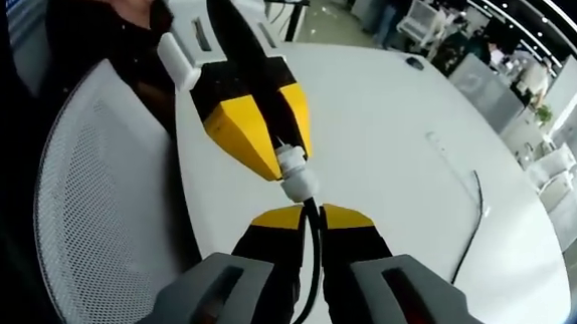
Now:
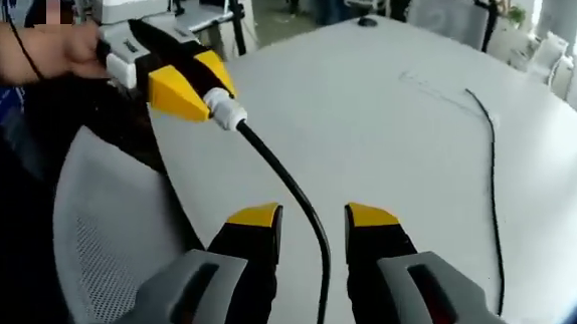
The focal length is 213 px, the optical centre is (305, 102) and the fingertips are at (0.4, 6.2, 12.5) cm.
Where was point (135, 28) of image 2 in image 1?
[211, 1]
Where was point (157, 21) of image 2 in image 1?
[244, 5]
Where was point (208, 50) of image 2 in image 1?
[295, 82]
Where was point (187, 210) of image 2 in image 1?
[187, 190]
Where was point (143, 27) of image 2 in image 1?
[223, 5]
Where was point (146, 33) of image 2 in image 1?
[225, 17]
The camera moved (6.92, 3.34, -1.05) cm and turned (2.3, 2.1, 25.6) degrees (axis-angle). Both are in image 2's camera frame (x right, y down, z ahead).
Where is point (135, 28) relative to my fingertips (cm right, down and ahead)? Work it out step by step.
Match in image 1: (211, 1)
Lens distortion: too large to triangulate
Depth ≈ 14.0 cm
Right of the camera ≈ -15.6 cm
Down from the camera ≈ -6.8 cm
Offset = (right, down, depth) − fingertips = (-15.6, -6.8, 14.0) − (0.4, 6.2, 12.5) = (-16.0, -13.0, 1.5) cm
Between the fingers? no
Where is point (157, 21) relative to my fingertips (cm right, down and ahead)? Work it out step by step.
Match in image 1: (244, 5)
Lens distortion: too large to triangulate
Depth ≈ 15.4 cm
Right of the camera ≈ -13.9 cm
Down from the camera ≈ -7.7 cm
Offset = (right, down, depth) − fingertips = (-13.9, -7.7, 15.4) − (0.4, 6.2, 12.5) = (-14.3, -13.9, 2.9) cm
Between the fingers? no
